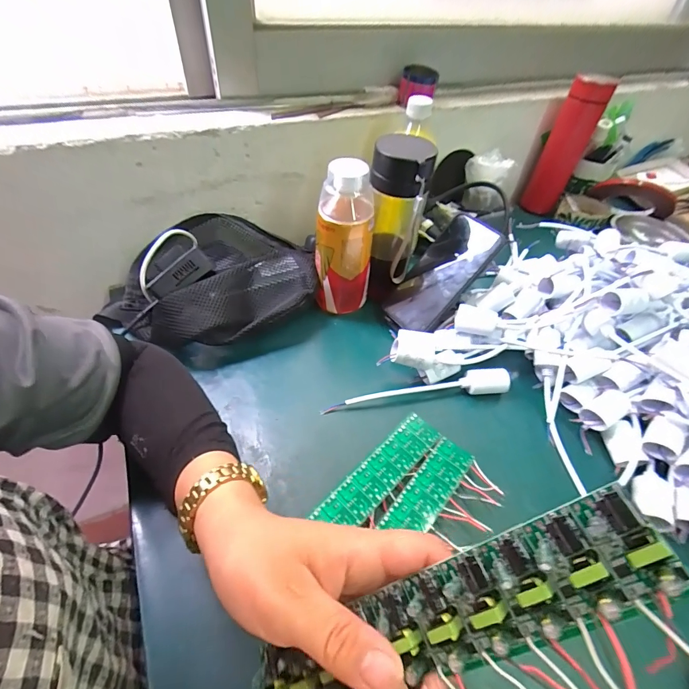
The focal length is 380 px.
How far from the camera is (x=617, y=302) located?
41.0 cm

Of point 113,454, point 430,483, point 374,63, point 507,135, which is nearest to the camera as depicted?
point 430,483

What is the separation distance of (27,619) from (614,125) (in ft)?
2.96

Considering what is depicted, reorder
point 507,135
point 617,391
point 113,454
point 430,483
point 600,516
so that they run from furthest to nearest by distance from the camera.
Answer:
point 113,454 → point 507,135 → point 617,391 → point 430,483 → point 600,516

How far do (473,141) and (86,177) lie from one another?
558mm

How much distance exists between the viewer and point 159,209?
49.4 centimetres

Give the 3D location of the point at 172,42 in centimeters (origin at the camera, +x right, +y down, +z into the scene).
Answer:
(-24.0, -42.2, 52.3)

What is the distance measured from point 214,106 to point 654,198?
28.45 inches

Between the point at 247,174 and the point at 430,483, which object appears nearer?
the point at 430,483

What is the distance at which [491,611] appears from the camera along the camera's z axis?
140mm

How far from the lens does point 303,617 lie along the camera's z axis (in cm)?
15.7

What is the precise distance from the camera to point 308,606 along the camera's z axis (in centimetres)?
15.9

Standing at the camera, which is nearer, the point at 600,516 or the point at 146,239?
the point at 600,516

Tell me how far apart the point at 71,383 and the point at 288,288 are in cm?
26.3

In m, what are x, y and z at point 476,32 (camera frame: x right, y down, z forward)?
(0.200, -0.471, 0.567)

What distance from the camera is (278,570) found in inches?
6.65

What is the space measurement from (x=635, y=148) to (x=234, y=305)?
2.976 ft

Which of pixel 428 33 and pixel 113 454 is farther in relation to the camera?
pixel 113 454

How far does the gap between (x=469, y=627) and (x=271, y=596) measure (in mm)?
84

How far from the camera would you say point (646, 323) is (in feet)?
1.42

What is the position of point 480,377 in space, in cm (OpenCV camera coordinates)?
(15.6, 3.8, 43.0)

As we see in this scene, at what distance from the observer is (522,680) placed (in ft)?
0.46

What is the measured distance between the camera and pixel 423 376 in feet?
1.44
